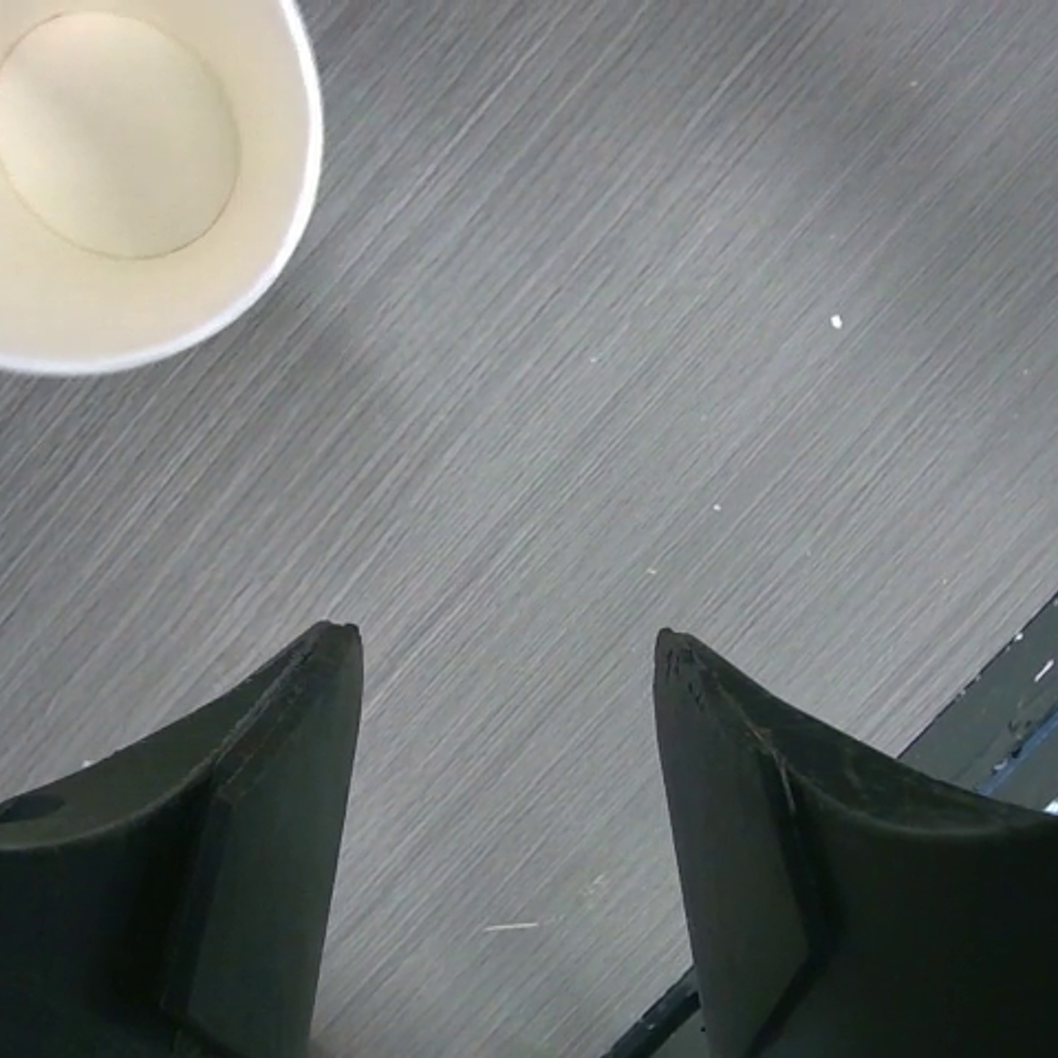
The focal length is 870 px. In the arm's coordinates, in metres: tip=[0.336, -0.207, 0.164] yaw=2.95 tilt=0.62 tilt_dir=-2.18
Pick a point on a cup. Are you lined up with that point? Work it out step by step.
Cup: pixel (69, 186)
Spot straight below the gripper: (382, 451)
Gap right in the picture ≈ -0.082 m
Gap up in the picture ≈ 0.080 m
Picture right, in the arm's axes = (cos(yaw), sin(yaw)) = (cos(2.95), sin(2.95)) = (-0.982, 0.190)
Picture up, in the arm's axes = (-sin(yaw), cos(yaw)) = (-0.190, -0.982)
Move = gap right × picture right + gap up × picture up = -0.082 × (-0.982, 0.190) + 0.080 × (-0.190, -0.982) = (0.065, -0.094) m
New position = tip + move = (0.336, -0.207) + (0.065, -0.094) = (0.401, -0.301) m
Distance to move = √(0.065² + (-0.094)²) = 0.114 m
Lined up (within 0.02 m)? 0.114 ≥ 0.02, so no
